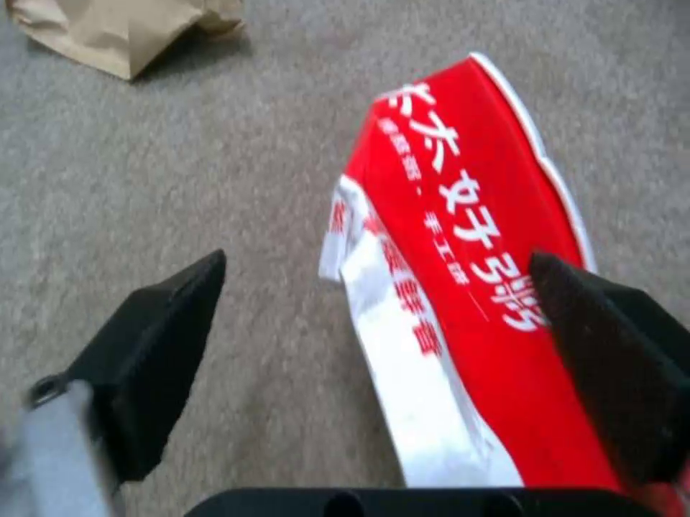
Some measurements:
What's the camera's distance to the spot at x=179, y=223 in mm? Tell me briefly. The spot at x=179, y=223 sits 204 millimetres from the camera.
Give the depth of the spot at x=171, y=252 relative to the camera. Answer in mm. Tell me briefly. In camera coordinates, the spot at x=171, y=252 has a depth of 196 millimetres.
The spot at x=114, y=174 is how far from the camera in mm? Tell me briefly. The camera is separated from the spot at x=114, y=174 by 224 millimetres.
What's the as-the-crow-flies distance from the spot at x=171, y=252 to the spot at x=114, y=174 in mm? Tell me briefly. Taking depth into account, the spot at x=171, y=252 and the spot at x=114, y=174 are 70 millimetres apart.
I need the depth offset of the spot at x=67, y=239 relative to the spot at x=600, y=252, please. Answer in mm. Tell me briefly. In this image, the spot at x=67, y=239 is behind the spot at x=600, y=252 by roughly 32 millimetres.
Give the depth of the spot at x=609, y=116 relative to the camera. Answer in mm. Tell me briefly. The camera sees the spot at x=609, y=116 at a depth of 209 millimetres.
